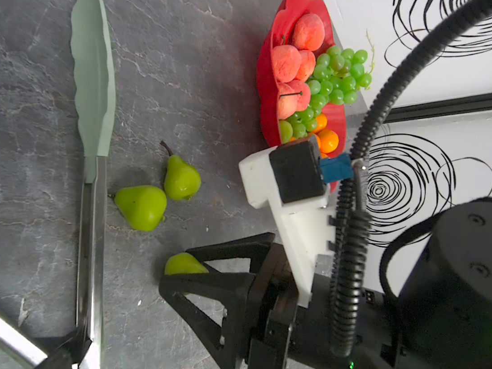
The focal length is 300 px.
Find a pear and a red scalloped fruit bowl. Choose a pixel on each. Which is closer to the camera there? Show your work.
Pear: at (140, 201), depth ≈ 20.2 cm
Red scalloped fruit bowl: at (298, 5), depth ≈ 37.7 cm
Compare the depths: 20.2 < 37.7
Answer: pear
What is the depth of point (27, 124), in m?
0.17
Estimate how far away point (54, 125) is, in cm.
18.1
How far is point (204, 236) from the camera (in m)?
0.29
